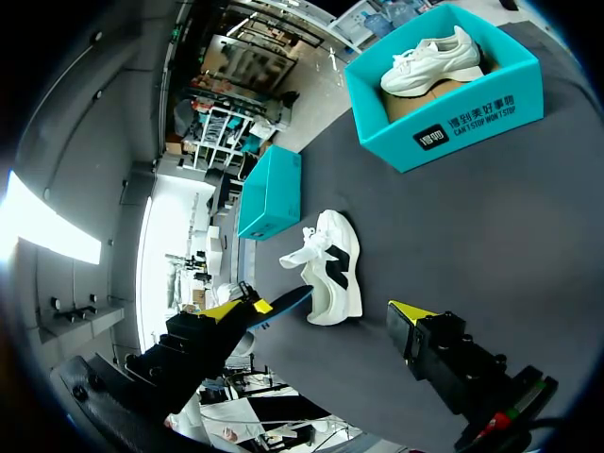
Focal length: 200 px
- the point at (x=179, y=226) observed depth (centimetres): 380.8
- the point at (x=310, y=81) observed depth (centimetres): 273.8
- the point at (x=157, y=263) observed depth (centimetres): 335.7
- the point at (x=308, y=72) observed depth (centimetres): 294.2
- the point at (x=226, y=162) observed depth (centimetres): 406.1
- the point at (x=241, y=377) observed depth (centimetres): 193.9
